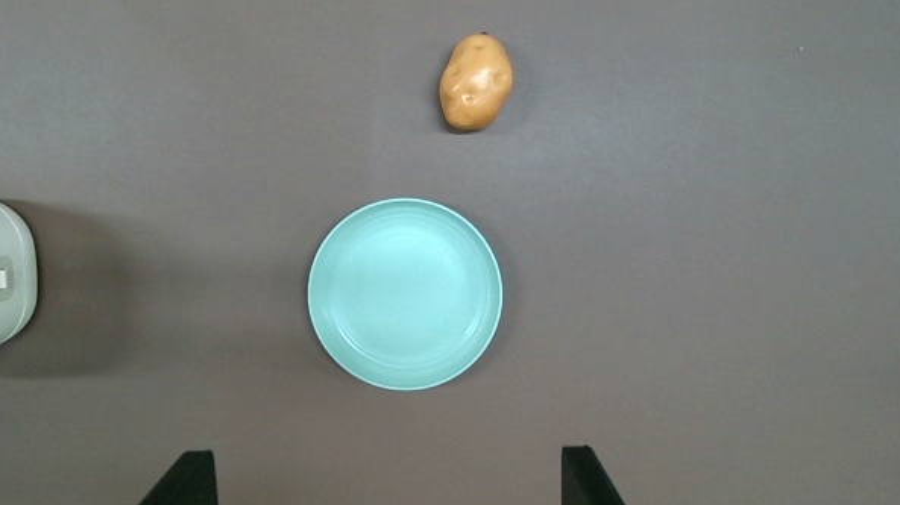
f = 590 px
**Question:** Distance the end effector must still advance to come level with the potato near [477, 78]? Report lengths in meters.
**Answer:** 0.414 meters from the fingertips.

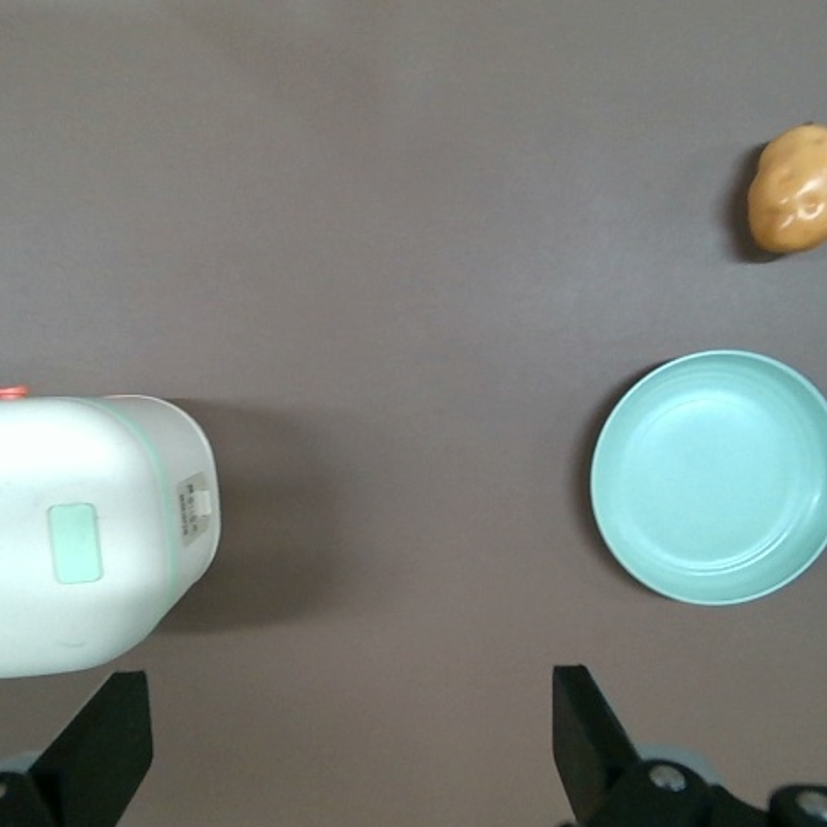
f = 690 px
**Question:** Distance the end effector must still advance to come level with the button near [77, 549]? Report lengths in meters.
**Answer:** 0.217 meters from the fingertips.

